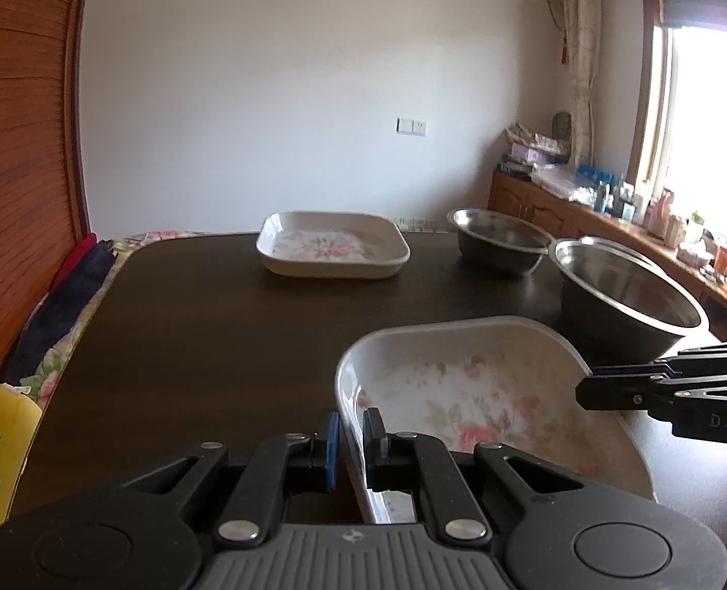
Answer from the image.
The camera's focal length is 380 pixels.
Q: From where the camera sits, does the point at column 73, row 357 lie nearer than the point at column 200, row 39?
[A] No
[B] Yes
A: B
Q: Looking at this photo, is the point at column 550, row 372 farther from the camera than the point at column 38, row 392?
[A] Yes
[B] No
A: B
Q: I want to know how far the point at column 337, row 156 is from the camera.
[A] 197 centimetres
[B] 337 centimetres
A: A
